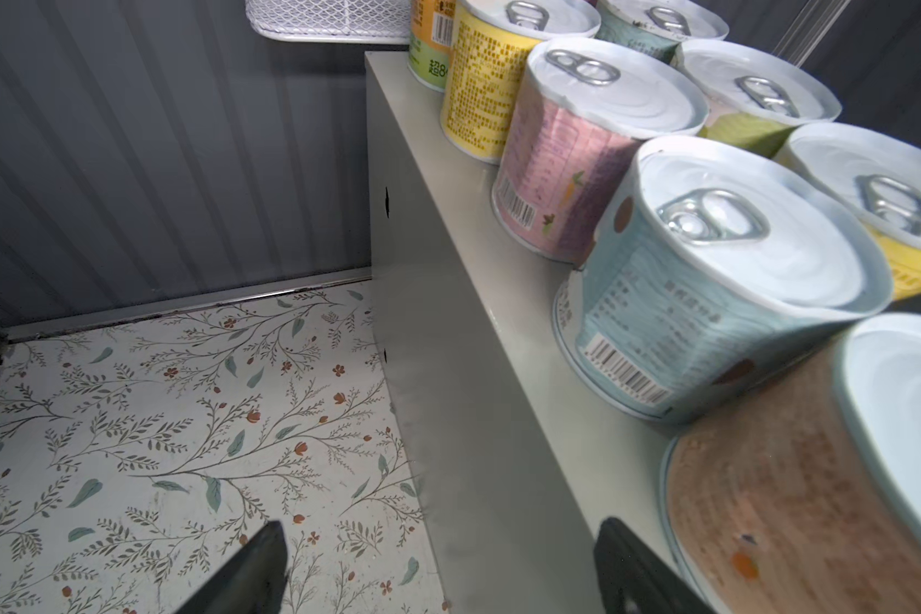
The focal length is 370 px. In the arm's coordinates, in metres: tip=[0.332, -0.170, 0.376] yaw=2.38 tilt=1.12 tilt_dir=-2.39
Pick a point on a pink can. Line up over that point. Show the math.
Pink can: pixel (600, 97)
Where the gripper would land: (398, 609)
Gap right in the image ≈ 0.058 m
Gap up in the image ≈ 0.137 m
Image right, in the arm's axes = (cos(yaw), sin(yaw)) = (cos(2.38), sin(2.38)) = (-0.724, 0.690)
Image up, in the arm's axes = (-sin(yaw), cos(yaw)) = (-0.690, -0.724)
Move = gap right · image right + gap up · image up = 0.058 · (-0.724, 0.690) + 0.137 · (-0.690, -0.724) = (-0.137, -0.059) m
Goal = tip + move = (0.332, -0.170) + (-0.137, -0.059) = (0.195, -0.229) m
Distance to move = √((-0.137)² + (-0.059)²) = 0.149 m
Lined up already (within 0.02 m)? 0.149 ≥ 0.02, so no
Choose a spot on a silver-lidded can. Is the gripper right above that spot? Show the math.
Silver-lidded can: pixel (731, 266)
Where the gripper would land: (398, 609)
Gap right in the image ≈ 0.073 m
Gap up in the image ≈ 0.054 m
Image right, in the arm's axes = (cos(yaw), sin(yaw)) = (cos(2.38), sin(2.38)) = (-0.724, 0.690)
Image up, in the arm's axes = (-sin(yaw), cos(yaw)) = (-0.690, -0.724)
Move = gap right · image right + gap up · image up = 0.073 · (-0.724, 0.690) + 0.054 · (-0.690, -0.724) = (-0.090, 0.011) m
Goal = tip + move = (0.332, -0.170) + (-0.090, 0.011) = (0.242, -0.159) m
Distance to move = √((-0.090)² + 0.011²) = 0.091 m
Lined up (within 0.02 m)? 0.091 ≥ 0.02, so no
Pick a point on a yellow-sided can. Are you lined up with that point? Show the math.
Yellow-sided can: pixel (501, 28)
Where the gripper would land: (398, 609)
Gap right in the image ≈ 0.024 m
Gap up in the image ≈ 0.188 m
Image right, in the arm's axes = (cos(yaw), sin(yaw)) = (cos(2.38), sin(2.38)) = (-0.724, 0.690)
Image up, in the arm's axes = (-sin(yaw), cos(yaw)) = (-0.690, -0.724)
Move = gap right · image right + gap up · image up = 0.024 · (-0.724, 0.690) + 0.188 · (-0.690, -0.724) = (-0.147, -0.120) m
Goal = tip + move = (0.332, -0.170) + (-0.147, -0.120) = (0.185, -0.290) m
Distance to move = √((-0.147)² + (-0.120)²) = 0.190 m
Lined up (within 0.02 m)? 0.190 ≥ 0.02, so no
